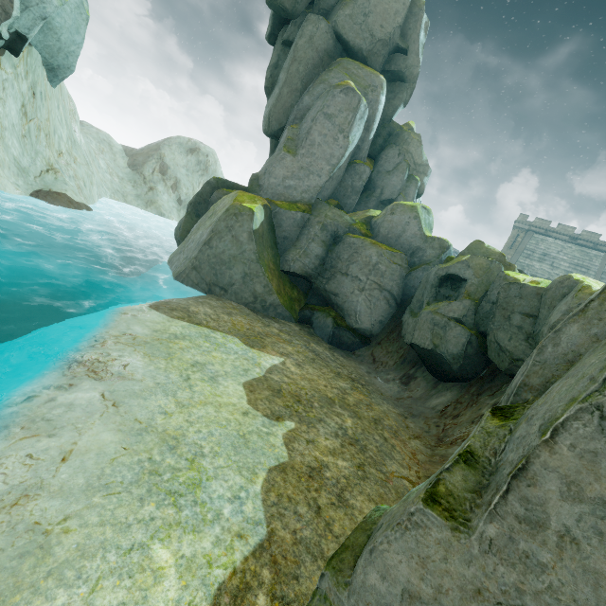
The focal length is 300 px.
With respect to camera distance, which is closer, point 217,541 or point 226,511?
point 217,541

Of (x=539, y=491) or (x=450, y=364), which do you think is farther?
(x=450, y=364)

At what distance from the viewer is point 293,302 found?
17.8m

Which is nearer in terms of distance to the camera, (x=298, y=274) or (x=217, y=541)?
(x=217, y=541)

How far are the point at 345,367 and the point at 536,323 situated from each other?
7383 mm

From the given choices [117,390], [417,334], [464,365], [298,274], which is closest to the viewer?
[117,390]

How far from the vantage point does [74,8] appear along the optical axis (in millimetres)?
20828

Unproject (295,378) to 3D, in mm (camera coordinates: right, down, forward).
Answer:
(-243, 2572, 10352)

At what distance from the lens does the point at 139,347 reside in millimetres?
8148

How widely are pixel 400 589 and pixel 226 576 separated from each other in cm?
270

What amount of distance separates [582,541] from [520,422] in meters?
0.72

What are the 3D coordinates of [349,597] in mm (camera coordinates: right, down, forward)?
(380, 2392, 2457)

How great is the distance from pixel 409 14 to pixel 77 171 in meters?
28.0

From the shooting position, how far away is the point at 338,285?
17.0 meters

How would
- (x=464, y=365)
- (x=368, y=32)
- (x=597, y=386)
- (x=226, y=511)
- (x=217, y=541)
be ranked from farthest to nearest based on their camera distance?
(x=368, y=32) → (x=464, y=365) → (x=226, y=511) → (x=217, y=541) → (x=597, y=386)

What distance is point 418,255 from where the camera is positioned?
1664 cm

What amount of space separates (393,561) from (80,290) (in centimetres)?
2255

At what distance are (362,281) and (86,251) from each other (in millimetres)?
19982

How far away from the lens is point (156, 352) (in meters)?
8.16

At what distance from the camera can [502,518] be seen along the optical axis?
1.90 meters

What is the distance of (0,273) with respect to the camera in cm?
1561

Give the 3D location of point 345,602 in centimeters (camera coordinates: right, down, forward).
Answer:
(34, 245, 248)

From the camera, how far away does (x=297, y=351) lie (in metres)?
12.9
